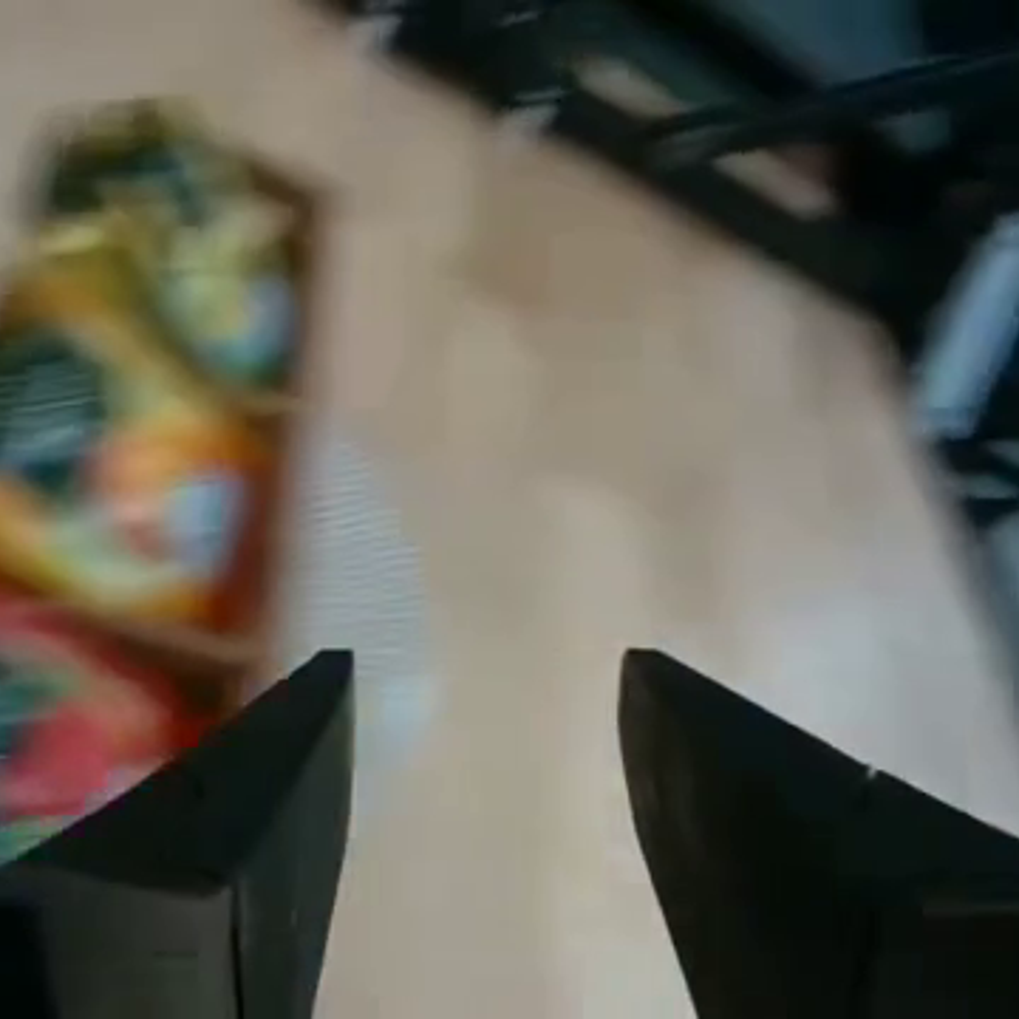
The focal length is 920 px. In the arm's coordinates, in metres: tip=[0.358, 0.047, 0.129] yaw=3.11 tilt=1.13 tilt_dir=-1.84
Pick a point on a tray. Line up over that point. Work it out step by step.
Tray: at (298, 256)
Going straight down, the gripper lands at: (156, 973)
Offset right in the picture ≈ -0.005 m, after correcting for the viewing angle (in raw pixels, the point is right of the landing spot)
Offset up in the picture ≈ 0.192 m
Picture right, in the arm's axes = (cos(yaw), sin(yaw)) = (cos(3.11), sin(3.11)) = (-1.000, 0.032)
Picture up, in the arm's axes = (-sin(yaw), cos(yaw)) = (-0.032, -1.000)
Move = offset right × picture right + offset up × picture up = -0.005 × (-1.000, 0.032) + 0.192 × (-0.032, -1.000) = (-0.001, -0.192) m
New position = tip + move = (0.358, 0.047) + (-0.001, -0.192) = (0.357, -0.145) m
Length of the move = √((-0.001)² + (-0.192)²) = 0.192 m
Lined up already (within 0.02 m)? 0.192 ≥ 0.02, so no
